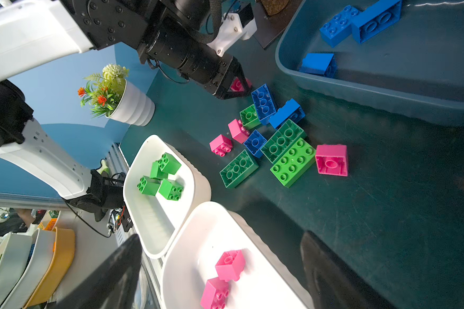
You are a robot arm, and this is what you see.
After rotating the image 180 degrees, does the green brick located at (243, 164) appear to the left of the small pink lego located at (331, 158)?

No

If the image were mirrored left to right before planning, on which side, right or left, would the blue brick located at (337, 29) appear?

Left

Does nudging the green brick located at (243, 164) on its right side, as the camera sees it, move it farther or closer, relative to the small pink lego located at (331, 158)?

Farther

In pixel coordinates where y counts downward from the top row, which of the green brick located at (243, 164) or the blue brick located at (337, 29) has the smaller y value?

The blue brick

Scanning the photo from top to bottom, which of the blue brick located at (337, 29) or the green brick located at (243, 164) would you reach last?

The green brick

